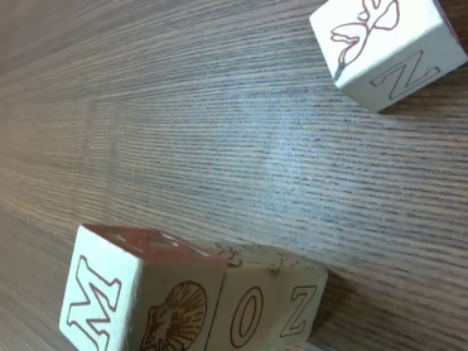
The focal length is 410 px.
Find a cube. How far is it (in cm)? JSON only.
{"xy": [144, 279], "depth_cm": 8.9}
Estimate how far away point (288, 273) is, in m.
0.131
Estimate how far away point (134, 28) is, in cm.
25.8
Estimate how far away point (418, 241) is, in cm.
13.2
